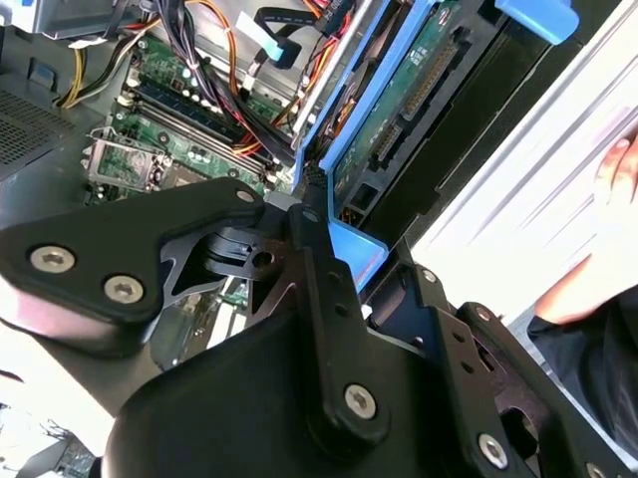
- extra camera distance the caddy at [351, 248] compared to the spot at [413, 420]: 2.1 inches
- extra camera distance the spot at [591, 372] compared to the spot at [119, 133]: 7.3 inches
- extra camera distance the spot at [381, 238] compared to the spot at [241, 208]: 1.3 inches
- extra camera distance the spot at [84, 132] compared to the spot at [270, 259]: 9.6 inches
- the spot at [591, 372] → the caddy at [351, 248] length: 24.1 inches
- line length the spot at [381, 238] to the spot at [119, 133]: 13.2 inches
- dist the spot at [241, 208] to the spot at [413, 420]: 2.5 inches
